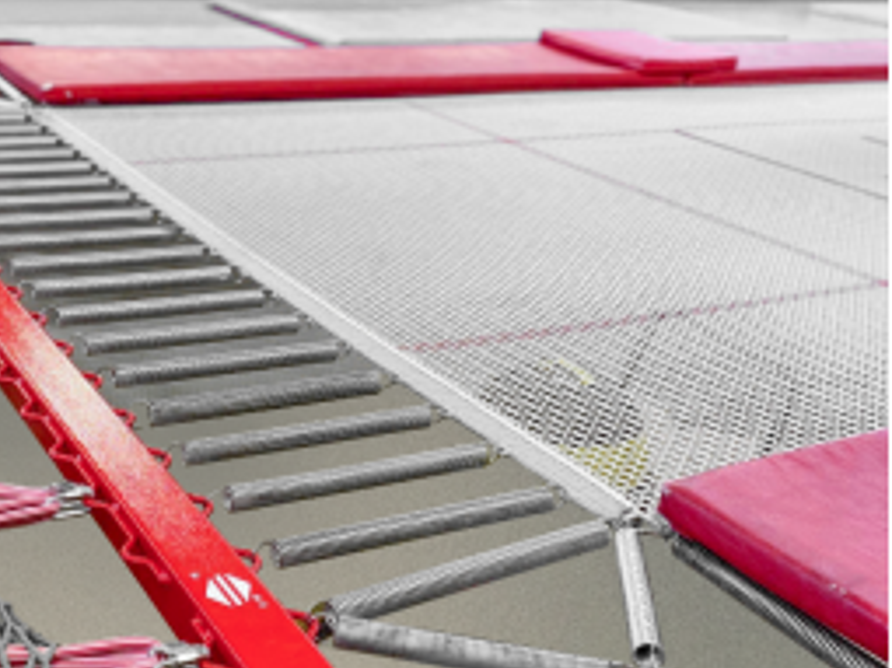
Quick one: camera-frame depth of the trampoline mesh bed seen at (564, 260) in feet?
11.1 ft
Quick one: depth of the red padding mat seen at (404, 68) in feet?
16.4 ft
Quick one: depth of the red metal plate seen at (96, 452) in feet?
8.1 ft
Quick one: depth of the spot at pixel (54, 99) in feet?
14.4 ft
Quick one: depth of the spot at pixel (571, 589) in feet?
14.6 ft
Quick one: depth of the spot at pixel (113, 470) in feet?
8.0 ft
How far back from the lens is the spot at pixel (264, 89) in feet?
15.4 ft
